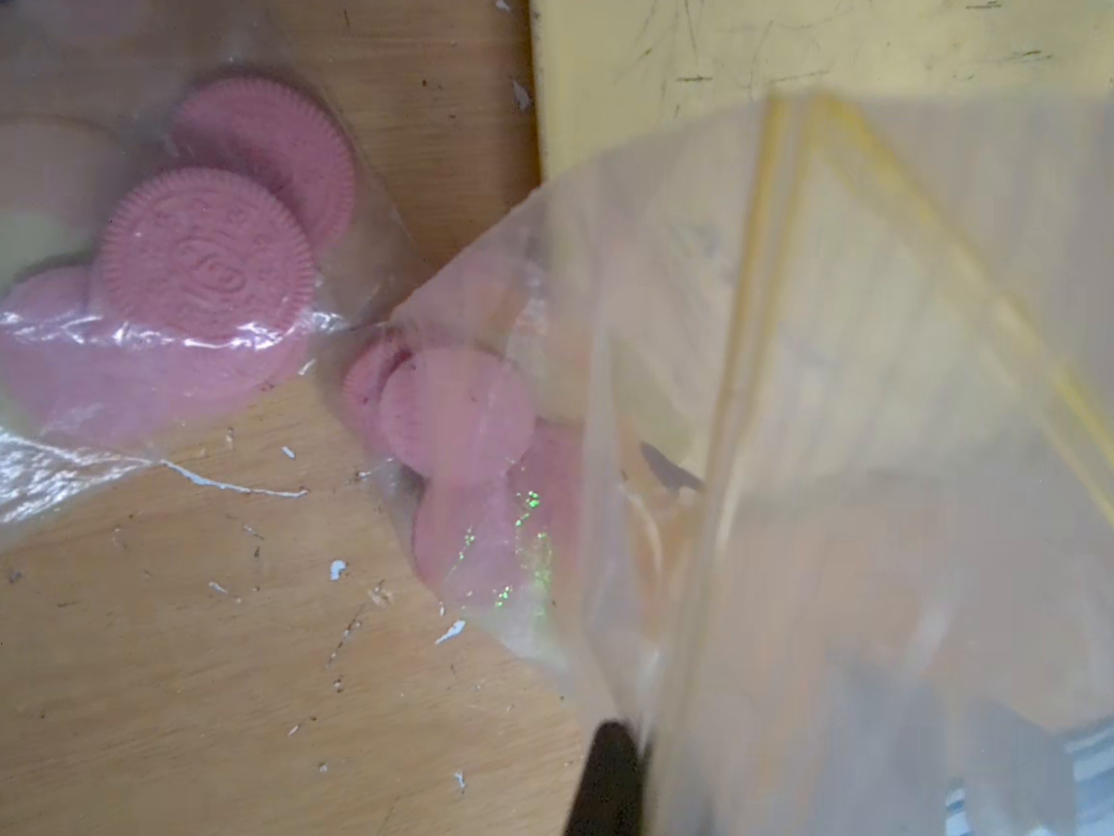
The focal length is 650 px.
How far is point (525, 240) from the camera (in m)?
0.191
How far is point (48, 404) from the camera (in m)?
0.161
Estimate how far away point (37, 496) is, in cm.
17.1
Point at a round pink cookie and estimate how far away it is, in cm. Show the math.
Location: (245, 125)
Endpoints: (255, 178), (314, 100)
Apparent span = √((314 − 255)² + (178 − 100)²) = 98 px
Physical span ≈ 2.4 cm
Depth = focal length × physical span ÷ apparent span = 650 × 2.4 ÷ 98 = 15.9 cm
